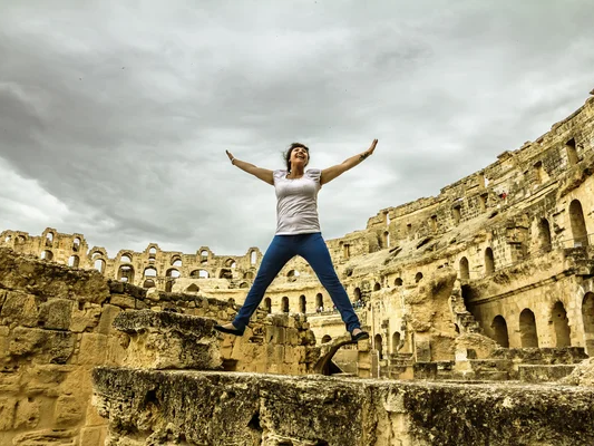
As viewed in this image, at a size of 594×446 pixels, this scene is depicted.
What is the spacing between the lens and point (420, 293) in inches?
579

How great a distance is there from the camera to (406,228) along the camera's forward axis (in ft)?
145

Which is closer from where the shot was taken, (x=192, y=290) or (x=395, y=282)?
(x=395, y=282)

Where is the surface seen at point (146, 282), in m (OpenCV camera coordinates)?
(-16.56, 6.57, 47.79)

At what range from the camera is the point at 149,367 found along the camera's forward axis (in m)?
3.21

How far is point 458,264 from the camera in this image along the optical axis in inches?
1049

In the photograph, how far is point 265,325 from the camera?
25.3 feet

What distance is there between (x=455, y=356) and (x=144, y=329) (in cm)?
1294

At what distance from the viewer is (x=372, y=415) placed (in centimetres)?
187

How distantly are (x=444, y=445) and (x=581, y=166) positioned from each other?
1902 cm

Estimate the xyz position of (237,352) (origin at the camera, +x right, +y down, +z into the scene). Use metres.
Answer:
(-0.95, 2.08, 6.97)

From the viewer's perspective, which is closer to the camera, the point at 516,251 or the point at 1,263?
the point at 1,263

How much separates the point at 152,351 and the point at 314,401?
5.64 ft

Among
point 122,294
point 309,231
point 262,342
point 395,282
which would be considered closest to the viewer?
point 309,231

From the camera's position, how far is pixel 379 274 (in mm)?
33840

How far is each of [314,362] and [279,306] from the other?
31503mm

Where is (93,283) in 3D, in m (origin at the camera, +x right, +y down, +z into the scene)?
(-2.31, 0.69, 4.92)

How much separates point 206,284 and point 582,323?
36828mm

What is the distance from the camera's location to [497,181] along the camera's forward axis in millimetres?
34865

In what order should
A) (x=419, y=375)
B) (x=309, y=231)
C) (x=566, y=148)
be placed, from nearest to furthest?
(x=309, y=231) → (x=419, y=375) → (x=566, y=148)

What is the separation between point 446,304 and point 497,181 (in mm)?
23610

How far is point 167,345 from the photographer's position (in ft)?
10.7

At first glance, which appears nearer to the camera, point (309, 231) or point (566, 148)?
point (309, 231)
